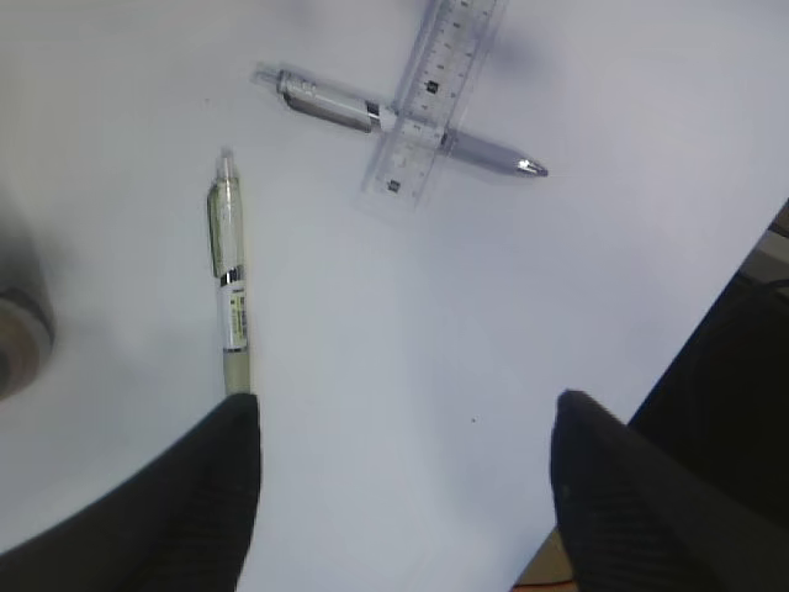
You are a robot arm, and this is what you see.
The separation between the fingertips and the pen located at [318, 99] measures 21.0 cm.
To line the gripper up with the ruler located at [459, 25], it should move 2.6 cm right and 8.0 cm up.
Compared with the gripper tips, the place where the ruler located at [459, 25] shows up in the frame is higher.
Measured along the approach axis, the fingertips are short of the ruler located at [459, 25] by 20.9 cm.
